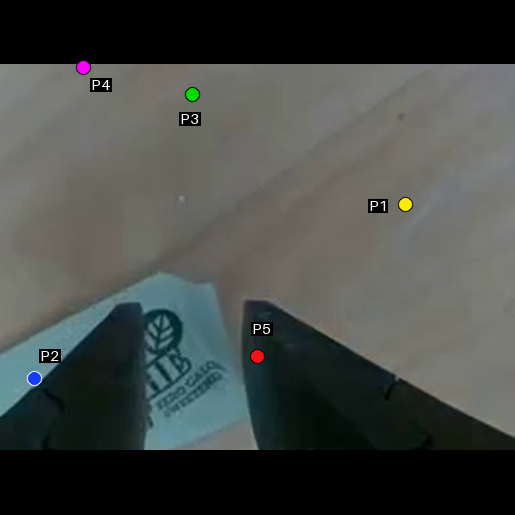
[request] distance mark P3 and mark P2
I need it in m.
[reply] Straight line: 0.059m.
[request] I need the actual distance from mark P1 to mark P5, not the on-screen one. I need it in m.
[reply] Around 0.038m, point to point.
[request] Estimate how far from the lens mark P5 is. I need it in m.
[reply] Mark P5 sits about 0.098m away.
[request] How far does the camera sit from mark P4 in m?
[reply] Roughly 0.098m.
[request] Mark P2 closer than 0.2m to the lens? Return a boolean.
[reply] true
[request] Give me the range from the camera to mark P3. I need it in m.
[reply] I'd estimate 0.102m.
